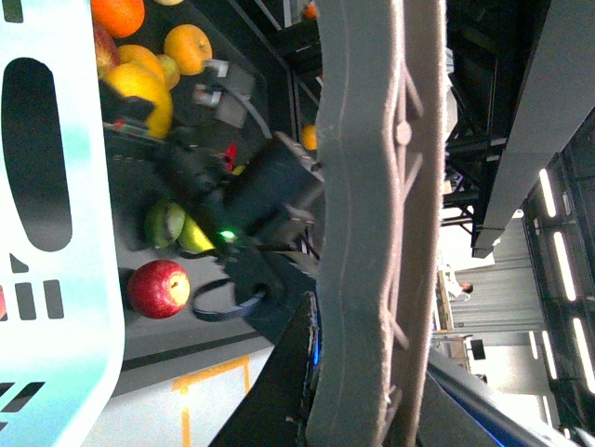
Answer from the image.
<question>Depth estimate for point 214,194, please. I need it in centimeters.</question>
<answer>28.7</answer>
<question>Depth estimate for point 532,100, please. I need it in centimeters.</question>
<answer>52.2</answer>
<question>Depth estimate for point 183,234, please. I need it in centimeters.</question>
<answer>58.5</answer>
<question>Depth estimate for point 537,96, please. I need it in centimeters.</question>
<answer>51.1</answer>
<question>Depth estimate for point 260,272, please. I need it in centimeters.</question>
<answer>25.8</answer>
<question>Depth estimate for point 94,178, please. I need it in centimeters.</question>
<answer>19.8</answer>
